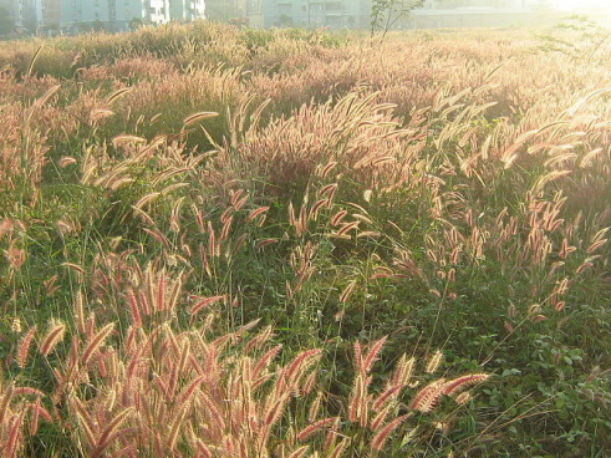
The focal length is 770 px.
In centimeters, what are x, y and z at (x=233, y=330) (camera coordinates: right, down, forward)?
(-23, 33, 251)

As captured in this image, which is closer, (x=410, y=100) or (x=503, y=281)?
(x=503, y=281)

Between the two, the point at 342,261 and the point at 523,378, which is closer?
the point at 523,378

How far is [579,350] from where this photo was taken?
8.74 feet

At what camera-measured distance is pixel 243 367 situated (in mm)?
1545

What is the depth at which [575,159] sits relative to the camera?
440 centimetres

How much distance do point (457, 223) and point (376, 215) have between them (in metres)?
0.43

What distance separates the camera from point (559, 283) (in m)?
2.73

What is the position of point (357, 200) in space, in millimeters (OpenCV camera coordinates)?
(268, -143, 3948)

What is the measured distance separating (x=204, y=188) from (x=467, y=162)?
1345 mm

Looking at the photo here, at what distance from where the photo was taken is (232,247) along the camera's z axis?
3.49m

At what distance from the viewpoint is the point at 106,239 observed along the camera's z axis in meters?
3.54

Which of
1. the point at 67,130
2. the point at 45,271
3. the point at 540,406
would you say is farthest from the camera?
the point at 67,130

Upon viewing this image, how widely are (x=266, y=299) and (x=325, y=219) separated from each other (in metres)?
0.66

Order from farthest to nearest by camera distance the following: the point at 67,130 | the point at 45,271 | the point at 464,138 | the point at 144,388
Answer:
the point at 67,130
the point at 464,138
the point at 45,271
the point at 144,388

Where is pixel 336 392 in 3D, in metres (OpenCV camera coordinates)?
(0.11, 0.55, 2.59)

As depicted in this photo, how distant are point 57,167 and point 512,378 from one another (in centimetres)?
384

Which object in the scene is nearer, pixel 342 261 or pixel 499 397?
pixel 499 397

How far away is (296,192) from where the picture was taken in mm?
4092

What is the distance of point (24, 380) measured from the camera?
2.38 metres

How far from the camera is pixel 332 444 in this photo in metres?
1.67

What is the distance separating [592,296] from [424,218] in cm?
87

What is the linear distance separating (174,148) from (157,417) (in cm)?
304
